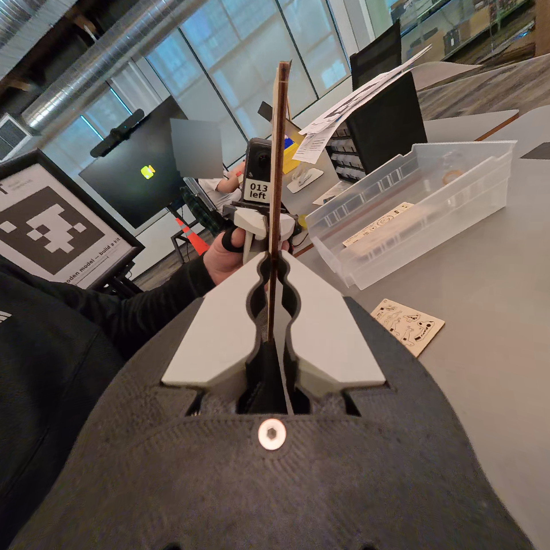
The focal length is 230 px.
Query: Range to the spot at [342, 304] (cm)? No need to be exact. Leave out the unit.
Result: 9
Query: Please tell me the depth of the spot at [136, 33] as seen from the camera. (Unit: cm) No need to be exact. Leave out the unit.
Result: 313
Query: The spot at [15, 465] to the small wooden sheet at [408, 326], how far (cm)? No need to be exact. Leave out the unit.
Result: 43
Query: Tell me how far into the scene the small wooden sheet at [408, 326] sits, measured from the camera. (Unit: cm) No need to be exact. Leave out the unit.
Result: 32
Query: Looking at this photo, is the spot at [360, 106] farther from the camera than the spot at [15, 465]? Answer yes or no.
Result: Yes
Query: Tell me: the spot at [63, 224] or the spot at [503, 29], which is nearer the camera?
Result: spot at [63, 224]
